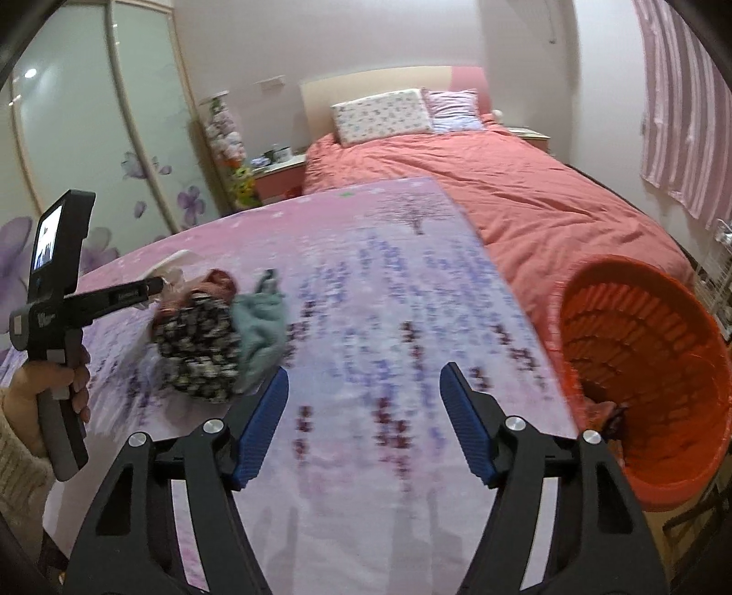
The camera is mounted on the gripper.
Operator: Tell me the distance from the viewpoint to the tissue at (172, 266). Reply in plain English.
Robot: The distance between the lens and the tissue at (172, 266) is 23.3 centimetres.
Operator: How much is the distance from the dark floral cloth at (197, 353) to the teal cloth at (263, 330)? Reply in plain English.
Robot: Straight-line distance, the dark floral cloth at (197, 353) to the teal cloth at (263, 330): 5.3 centimetres.
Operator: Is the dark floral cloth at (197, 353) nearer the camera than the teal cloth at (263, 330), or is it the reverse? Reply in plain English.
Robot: Checking the dark floral cloth at (197, 353) against the teal cloth at (263, 330), the one with less depth is the dark floral cloth.
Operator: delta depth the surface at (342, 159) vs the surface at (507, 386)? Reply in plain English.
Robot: Subtracting the depth of the surface at (507, 386) from that of the surface at (342, 159) gives 128.1 centimetres.
